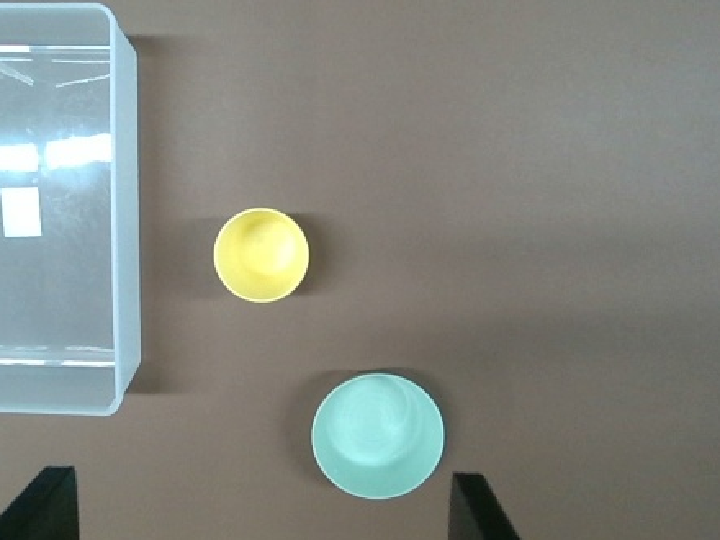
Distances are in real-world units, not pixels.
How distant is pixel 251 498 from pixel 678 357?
0.439 meters

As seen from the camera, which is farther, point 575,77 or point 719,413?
point 719,413

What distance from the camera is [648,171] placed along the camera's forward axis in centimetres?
61.4

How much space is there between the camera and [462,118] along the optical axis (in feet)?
1.943

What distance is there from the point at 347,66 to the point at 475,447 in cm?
38.5

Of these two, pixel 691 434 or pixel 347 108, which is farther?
pixel 691 434

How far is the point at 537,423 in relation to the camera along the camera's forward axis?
0.636m

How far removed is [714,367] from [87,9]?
2.122 ft

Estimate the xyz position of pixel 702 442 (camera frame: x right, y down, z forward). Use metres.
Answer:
(0.337, 0.171, 0.654)

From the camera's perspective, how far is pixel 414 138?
0.590 m

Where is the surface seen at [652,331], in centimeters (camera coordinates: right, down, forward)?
(28.0, 5.9, 63.5)

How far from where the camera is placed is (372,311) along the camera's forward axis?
0.608 meters

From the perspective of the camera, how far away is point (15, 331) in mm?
578

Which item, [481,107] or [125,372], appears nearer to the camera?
[125,372]

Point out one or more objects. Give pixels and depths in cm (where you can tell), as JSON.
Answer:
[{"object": "yellow cup", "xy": [261, 254], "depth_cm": 58.8}, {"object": "clear plastic bin", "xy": [128, 195]}, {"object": "pale green bowl", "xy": [377, 434], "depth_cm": 62.2}]

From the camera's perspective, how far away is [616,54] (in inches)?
23.54

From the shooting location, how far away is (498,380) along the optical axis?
0.627m

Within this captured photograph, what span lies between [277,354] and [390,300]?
0.392 ft
